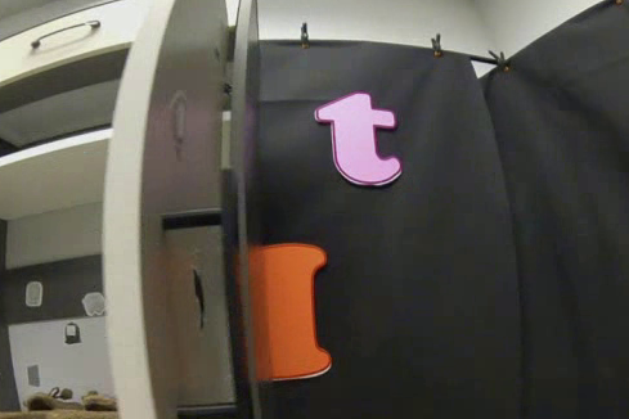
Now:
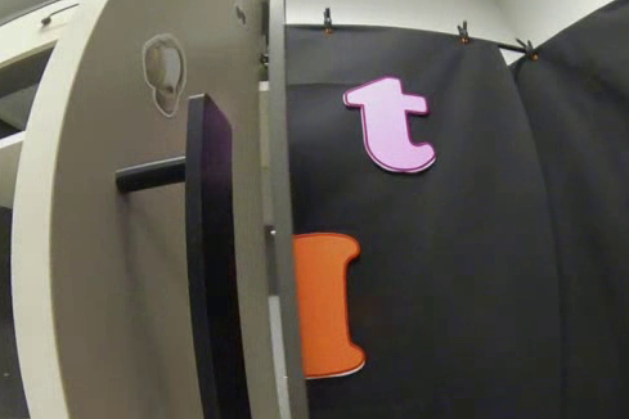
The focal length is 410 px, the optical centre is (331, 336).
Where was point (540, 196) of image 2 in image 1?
[503, 206]
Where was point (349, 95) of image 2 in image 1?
[320, 111]
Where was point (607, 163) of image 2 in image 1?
[569, 174]
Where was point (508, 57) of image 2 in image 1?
[479, 69]
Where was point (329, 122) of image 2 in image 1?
[300, 138]
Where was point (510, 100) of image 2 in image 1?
[477, 113]
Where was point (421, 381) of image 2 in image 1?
[383, 382]
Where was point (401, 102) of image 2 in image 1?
[371, 117]
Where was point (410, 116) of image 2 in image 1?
[379, 130]
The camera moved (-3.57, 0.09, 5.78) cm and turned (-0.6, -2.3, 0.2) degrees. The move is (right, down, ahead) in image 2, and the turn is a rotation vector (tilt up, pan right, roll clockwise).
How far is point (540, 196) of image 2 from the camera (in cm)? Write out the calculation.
In image 1: (503, 206)
Lens distortion: too large to triangulate
Depth ≈ 84.7 cm
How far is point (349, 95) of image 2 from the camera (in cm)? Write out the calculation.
In image 1: (320, 111)
Lens distortion: too large to triangulate
Depth ≈ 78.2 cm
